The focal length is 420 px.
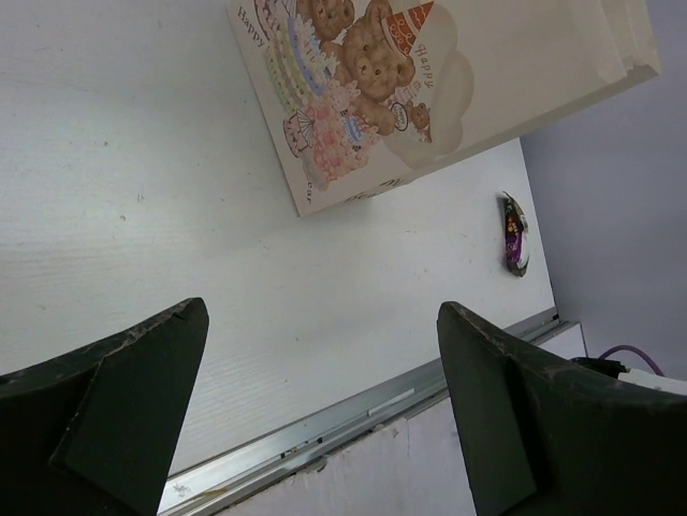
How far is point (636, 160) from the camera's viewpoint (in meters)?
0.661

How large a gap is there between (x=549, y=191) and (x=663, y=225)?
18.2 centimetres

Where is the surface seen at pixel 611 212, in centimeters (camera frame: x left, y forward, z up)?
(-46.0, 69.5, 8.3)

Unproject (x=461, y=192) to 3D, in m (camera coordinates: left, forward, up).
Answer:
(-0.176, 0.590, 0.097)

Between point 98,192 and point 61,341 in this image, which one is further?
point 98,192

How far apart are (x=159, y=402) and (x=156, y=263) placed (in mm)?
225

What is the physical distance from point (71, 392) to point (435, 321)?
18.60 inches

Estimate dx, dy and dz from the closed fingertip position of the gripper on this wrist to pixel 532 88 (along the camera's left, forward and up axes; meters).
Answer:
(-0.115, 0.083, 0.113)

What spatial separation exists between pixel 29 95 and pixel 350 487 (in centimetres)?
41.0

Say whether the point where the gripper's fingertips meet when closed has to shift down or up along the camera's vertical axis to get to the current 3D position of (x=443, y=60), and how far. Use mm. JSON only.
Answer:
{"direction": "up", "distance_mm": 138}

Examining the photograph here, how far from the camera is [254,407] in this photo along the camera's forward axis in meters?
0.350

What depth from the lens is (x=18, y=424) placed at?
64 millimetres

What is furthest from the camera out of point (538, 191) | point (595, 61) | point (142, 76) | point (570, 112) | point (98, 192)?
point (538, 191)

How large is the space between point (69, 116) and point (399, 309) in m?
0.355

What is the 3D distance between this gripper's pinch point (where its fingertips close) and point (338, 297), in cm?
27.5

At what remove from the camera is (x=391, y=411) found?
0.450 metres

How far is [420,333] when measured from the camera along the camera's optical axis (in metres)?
0.494

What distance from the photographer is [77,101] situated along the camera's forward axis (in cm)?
29.7

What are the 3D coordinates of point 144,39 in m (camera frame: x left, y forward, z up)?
(0.154, 0.334, 0.179)

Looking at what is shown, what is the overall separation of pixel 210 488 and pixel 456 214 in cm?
43.7

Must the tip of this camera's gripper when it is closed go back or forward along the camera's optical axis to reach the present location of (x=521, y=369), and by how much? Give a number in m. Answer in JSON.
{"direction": "back", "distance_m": 0.065}

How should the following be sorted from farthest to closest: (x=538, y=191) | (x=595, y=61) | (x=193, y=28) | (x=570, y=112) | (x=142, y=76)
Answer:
(x=538, y=191) → (x=193, y=28) → (x=142, y=76) → (x=570, y=112) → (x=595, y=61)

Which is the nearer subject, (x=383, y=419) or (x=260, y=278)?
(x=260, y=278)

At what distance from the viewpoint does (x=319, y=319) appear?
0.405m

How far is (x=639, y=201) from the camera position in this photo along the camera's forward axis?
0.665 m

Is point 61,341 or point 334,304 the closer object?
point 61,341

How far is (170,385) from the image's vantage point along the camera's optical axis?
0.119 metres
